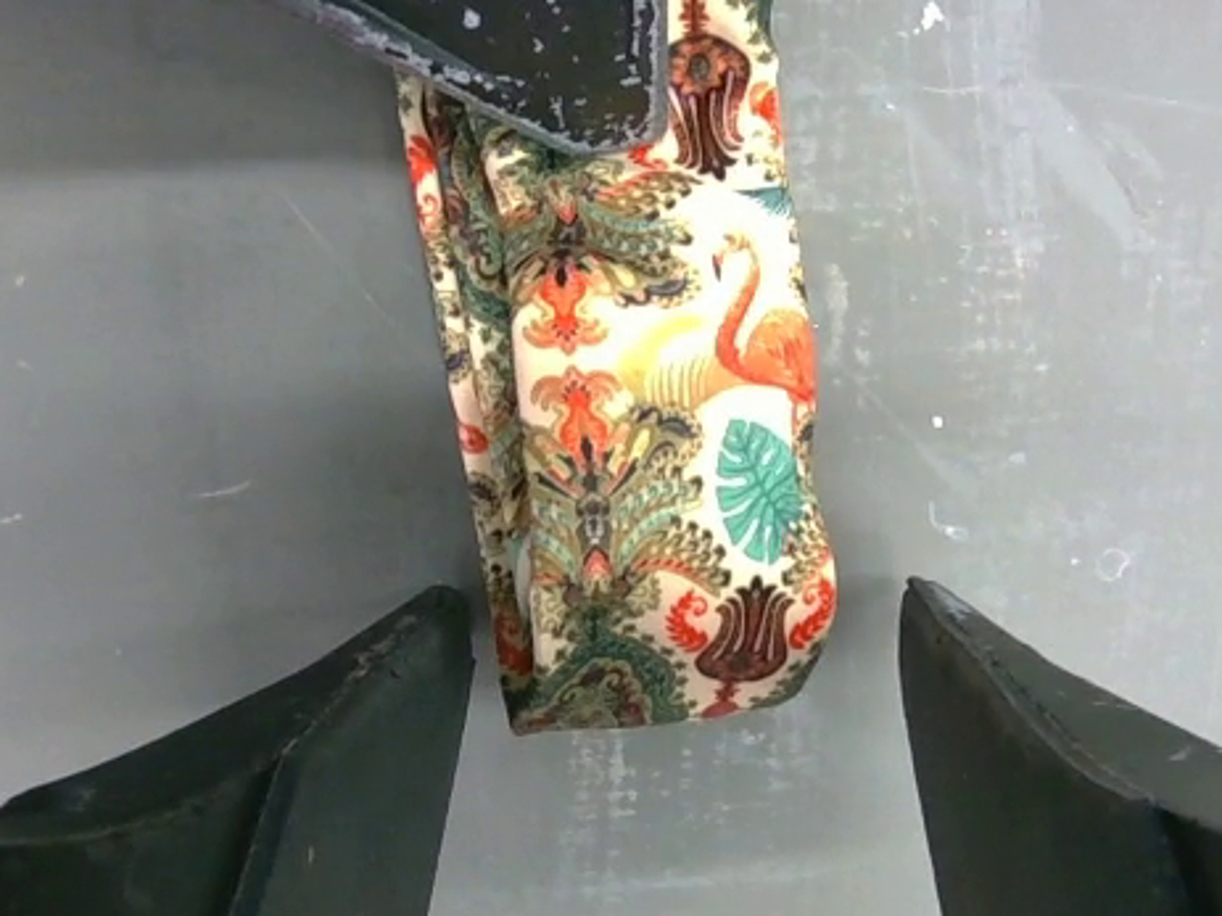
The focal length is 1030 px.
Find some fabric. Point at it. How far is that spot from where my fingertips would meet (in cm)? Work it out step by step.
Where the fingertips would meet: at (680, 609), depth ≈ 14.9 cm
Fabric: at (621, 291), depth ≈ 11.9 cm
Forward = object depth - fingertip depth = 11.9 - 14.9 = -3.0 cm
Right of the fingertips ≈ -0.7 cm
Down from the fingertips ≈ -4.0 cm
Total distance = √(forward² + right² + down²) = √((-3.0)² + (-0.7)² + (-4.0)²) = 5.0 cm
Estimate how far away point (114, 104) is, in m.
0.13
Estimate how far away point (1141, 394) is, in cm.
15.1
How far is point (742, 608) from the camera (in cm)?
12.4
